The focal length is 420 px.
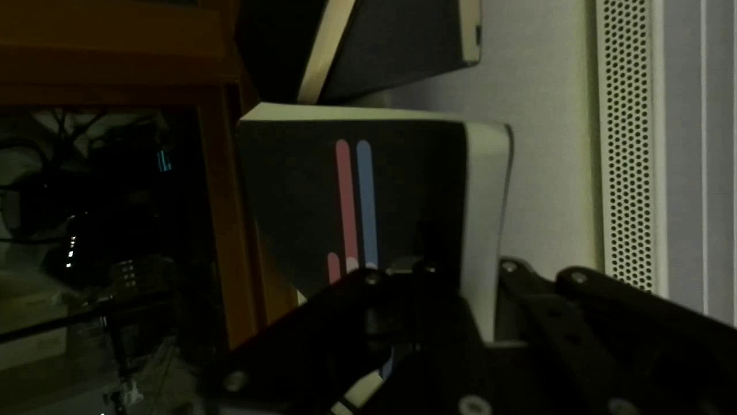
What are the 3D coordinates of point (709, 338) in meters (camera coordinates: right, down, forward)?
(0.077, 0.030, 0.097)

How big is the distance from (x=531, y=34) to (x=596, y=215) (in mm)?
145

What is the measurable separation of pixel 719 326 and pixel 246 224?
32.2 centimetres

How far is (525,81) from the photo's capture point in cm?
32.2

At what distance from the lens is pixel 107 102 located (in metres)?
0.318

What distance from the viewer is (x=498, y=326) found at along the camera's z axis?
126mm

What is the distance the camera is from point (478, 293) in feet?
0.412

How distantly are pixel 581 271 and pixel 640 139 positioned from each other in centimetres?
21.4

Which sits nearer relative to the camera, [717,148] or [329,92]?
[329,92]

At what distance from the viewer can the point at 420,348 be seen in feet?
0.294

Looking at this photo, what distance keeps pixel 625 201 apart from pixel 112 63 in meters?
0.352

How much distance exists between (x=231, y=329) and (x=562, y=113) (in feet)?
1.056

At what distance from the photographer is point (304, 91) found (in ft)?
0.761

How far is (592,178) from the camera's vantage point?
12.52 inches

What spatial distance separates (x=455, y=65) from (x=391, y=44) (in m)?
0.038

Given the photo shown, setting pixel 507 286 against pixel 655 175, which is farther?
pixel 655 175

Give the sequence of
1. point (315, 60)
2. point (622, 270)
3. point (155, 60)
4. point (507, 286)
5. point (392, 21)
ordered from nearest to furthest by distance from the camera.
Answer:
point (507, 286) → point (392, 21) → point (315, 60) → point (155, 60) → point (622, 270)

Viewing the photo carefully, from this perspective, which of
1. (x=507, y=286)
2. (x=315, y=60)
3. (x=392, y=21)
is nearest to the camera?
(x=507, y=286)

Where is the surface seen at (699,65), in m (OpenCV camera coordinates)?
(0.236, -0.103, 0.305)

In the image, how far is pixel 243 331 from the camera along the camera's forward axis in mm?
367

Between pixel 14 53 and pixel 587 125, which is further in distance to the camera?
pixel 587 125

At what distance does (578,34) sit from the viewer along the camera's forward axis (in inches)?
12.03

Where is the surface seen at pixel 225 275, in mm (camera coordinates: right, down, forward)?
(-124, 58, 362)
